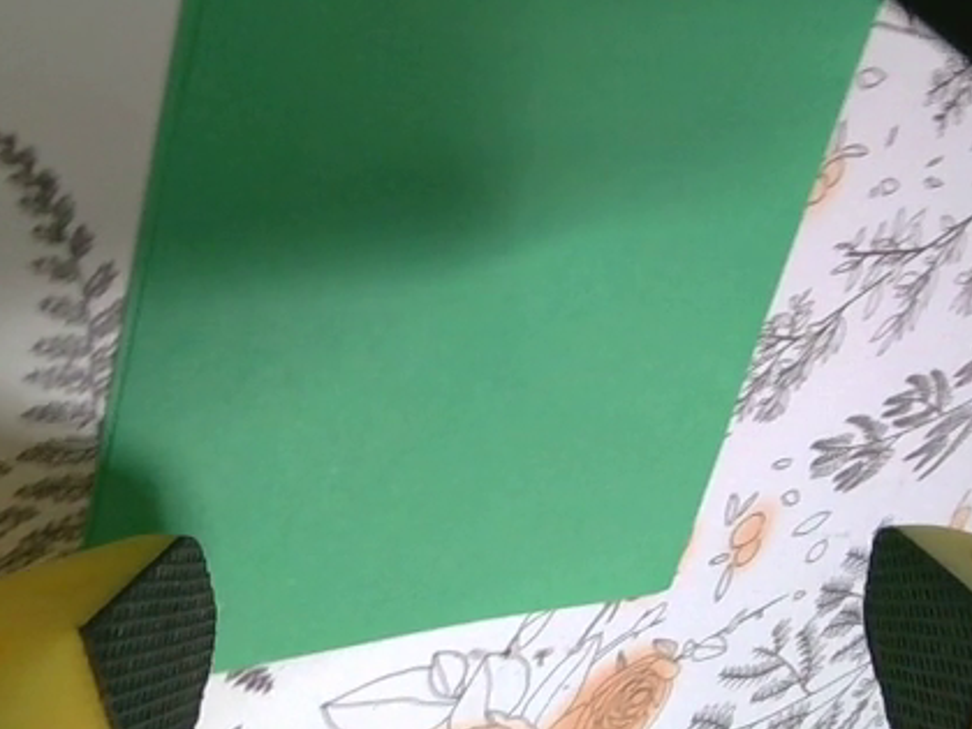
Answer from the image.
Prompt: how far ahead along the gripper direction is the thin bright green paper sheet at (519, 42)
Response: 2.9 centimetres forward.

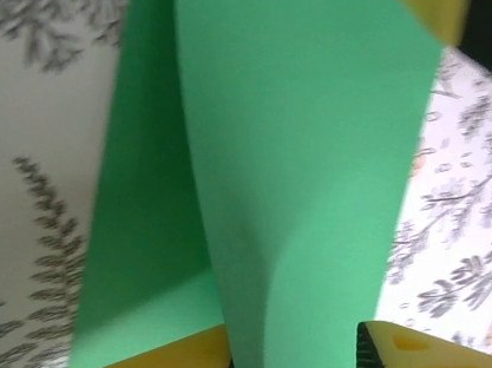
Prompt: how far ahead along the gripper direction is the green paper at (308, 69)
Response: 4.3 centimetres forward.

